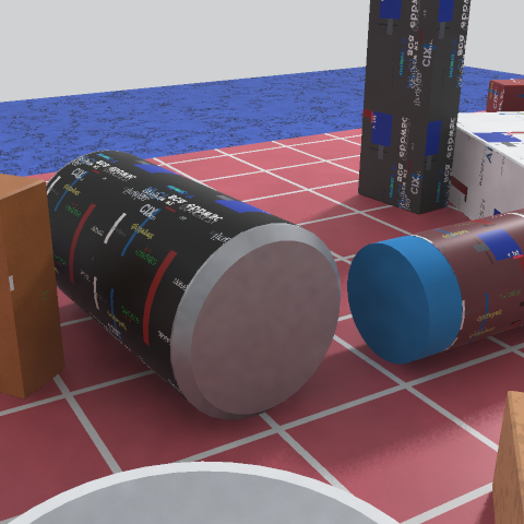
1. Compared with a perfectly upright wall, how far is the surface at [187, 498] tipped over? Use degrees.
About 9°.
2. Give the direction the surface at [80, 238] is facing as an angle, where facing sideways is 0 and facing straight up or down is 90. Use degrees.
About 25°.
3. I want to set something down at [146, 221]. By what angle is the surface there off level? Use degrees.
About 34°.
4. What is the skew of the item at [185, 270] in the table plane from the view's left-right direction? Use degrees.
About 53°.
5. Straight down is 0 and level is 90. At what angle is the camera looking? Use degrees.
About 68°.
